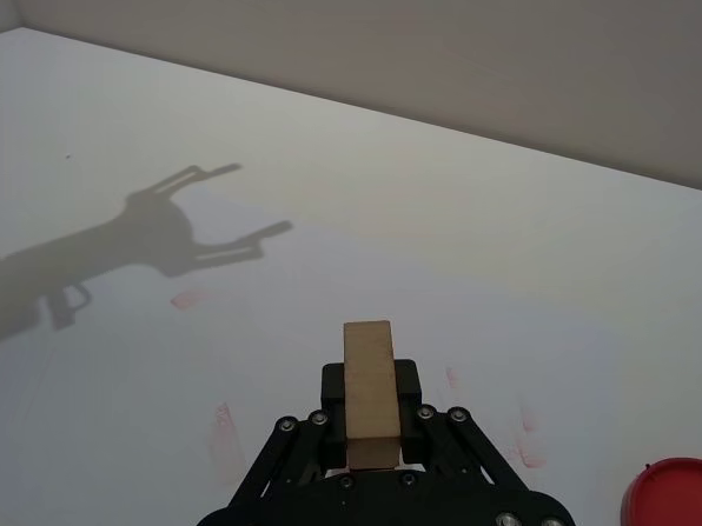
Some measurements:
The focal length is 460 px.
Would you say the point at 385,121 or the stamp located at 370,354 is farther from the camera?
The farther one is the point at 385,121.
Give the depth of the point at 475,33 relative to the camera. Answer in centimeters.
Close to 36.0 cm.
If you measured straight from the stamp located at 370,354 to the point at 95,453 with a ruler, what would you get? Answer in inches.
Just about 5.3 in.
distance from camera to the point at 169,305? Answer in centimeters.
It's 26.2 cm away.
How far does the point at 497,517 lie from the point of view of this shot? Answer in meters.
Looks like 0.098 m.
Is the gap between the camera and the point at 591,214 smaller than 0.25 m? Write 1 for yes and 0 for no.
0
